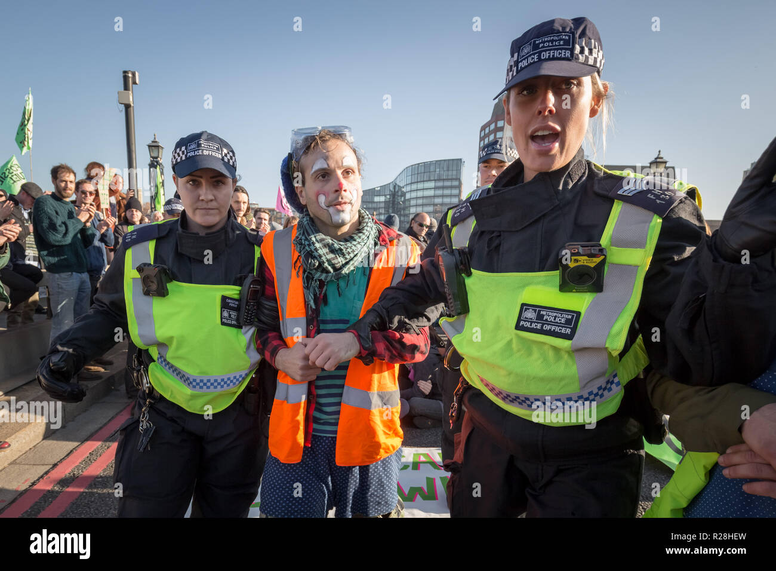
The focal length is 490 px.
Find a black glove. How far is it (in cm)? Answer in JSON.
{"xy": [59, 377], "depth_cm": 131.0}
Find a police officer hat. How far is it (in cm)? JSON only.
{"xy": [555, 51], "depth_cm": 102.8}
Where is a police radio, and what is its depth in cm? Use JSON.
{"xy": [454, 273], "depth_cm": 112.7}
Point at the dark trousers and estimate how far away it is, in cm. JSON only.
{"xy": [543, 466], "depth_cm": 101.4}
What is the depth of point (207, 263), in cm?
142.1
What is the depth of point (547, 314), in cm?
97.1
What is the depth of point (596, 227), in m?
0.99
